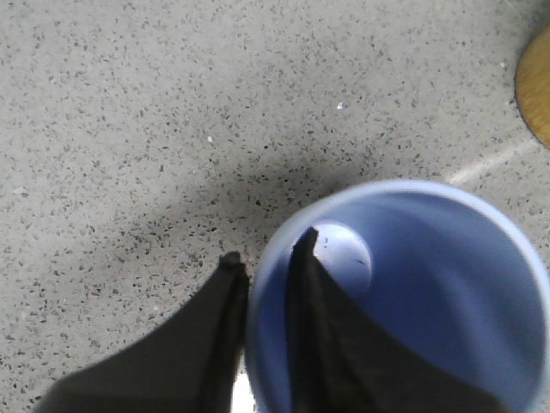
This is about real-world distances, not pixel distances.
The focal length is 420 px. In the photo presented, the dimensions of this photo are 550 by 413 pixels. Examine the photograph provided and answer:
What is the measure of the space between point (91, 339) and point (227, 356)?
0.145 metres

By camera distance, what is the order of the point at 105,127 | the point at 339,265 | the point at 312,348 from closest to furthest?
the point at 312,348, the point at 339,265, the point at 105,127

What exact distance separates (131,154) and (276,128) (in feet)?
0.252

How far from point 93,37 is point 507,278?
0.225m

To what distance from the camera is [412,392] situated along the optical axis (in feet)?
0.204

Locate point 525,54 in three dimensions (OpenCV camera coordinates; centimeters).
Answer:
(12.9, -6.8, 21.9)

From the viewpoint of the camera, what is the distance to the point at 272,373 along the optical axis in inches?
4.41

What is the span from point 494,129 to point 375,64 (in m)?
0.070

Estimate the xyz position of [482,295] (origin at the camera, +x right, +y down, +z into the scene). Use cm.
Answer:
(6.0, 3.1, 12.3)

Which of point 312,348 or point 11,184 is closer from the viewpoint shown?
point 312,348

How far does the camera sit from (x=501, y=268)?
11.3 cm

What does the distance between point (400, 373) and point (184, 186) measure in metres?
0.167

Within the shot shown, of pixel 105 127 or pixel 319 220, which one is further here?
pixel 105 127

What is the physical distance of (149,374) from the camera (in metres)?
0.063

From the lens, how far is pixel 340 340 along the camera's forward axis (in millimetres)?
77

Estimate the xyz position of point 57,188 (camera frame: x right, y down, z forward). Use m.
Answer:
(-0.112, 0.000, 0.218)

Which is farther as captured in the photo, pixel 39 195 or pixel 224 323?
pixel 39 195

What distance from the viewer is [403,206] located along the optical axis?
13.9 cm

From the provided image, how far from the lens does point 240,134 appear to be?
221 millimetres

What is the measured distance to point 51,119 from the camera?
22.3 cm

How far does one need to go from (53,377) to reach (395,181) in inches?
7.46

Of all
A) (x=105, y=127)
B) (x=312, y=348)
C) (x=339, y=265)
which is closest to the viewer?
(x=312, y=348)

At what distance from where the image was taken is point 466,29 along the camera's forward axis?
228 millimetres
